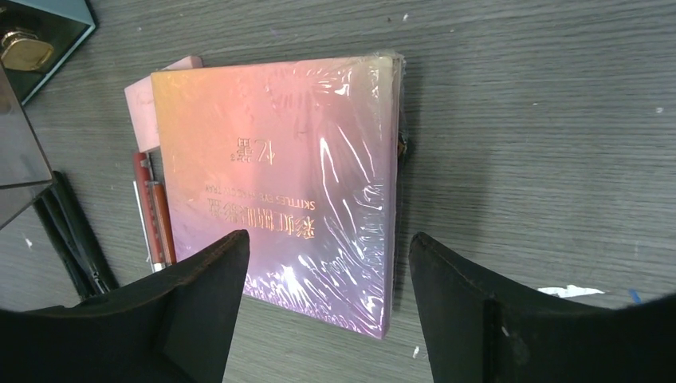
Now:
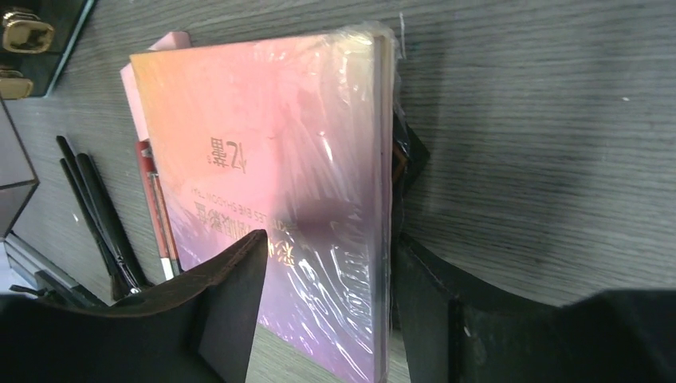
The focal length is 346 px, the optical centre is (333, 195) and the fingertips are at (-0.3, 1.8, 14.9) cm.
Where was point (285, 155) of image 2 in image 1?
[313, 146]
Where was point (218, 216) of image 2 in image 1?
[234, 208]
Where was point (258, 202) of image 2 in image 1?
[282, 188]
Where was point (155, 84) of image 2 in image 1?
[177, 97]
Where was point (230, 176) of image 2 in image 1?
[255, 169]
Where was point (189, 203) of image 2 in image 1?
[201, 201]
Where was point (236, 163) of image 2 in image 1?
[262, 157]
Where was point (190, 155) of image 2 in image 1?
[210, 155]
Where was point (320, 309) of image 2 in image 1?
[335, 270]
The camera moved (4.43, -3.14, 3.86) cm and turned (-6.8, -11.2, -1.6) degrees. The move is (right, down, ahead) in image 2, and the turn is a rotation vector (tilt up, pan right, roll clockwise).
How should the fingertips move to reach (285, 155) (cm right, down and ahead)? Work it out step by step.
Match in image 1: (313, 146)
Lens distortion: small
Corrected for the turn = (313, 146) rotated by (6.8, 11.2, 1.6) degrees = (383, 103)
Disparity in x = 383 − 285 = 98 px
Pixels from centre = 383 − 333 = 50 px
Depth = (focal length × move right − pixels from centre × move ahead) / disparity = (346 × 4.43 − 50 × 3.86) / 98 = (1532.78 − 193) / 98 = 1339.78 / 98 = 13.7 cm
Right of the camera = (x − centre x) × depth / focal length = (285 − 333) × 13.7 / 346 = -1.9 cm
Down from the camera = (y − centre y) × depth / focal length = (155 − 195) × 13.7 / 346 = -1.6 cm
Offset = (right, down, depth) − fingertips = (-1.9, -1.6, 13.7) − (-0.3, 1.8, 14.9) = (-1.6, -3.4, -1.2) cm
Would the fingertips close on that exact spot? no
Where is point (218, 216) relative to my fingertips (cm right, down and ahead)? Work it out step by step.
Match in image 1: (234, 208)
Lens distortion: small
Corrected for the turn = (234, 208) rotated by (6.8, 11.2, 1.6) degrees = (304, 165)
Disparity in x = 304 − 218 = 86 px
Pixels from centre = 304 − 333 = -29 px
Depth = (focal length × move right − pixels from centre × move ahead) / disparity = (346 × 4.43 − (-29) × 3.86) / 86 = (1532.78 − (-111.94)) / 86 = 1644.72 / 86 = 19.1 cm
Right of the camera = (x − centre x) × depth / focal length = (218 − 333) × 19.1 / 346 = -6.3 cm
Down from the camera = (y − centre y) × depth / focal length = (216 − 195) × 19.1 / 346 = 1.2 cm
Offset = (right, down, depth) − fingertips = (-6.3, 1.2, 19.1) − (-0.3, 1.8, 14.9) = (-6.0, -0.6, 4.2) cm
Would the fingertips close on that exact spot? no
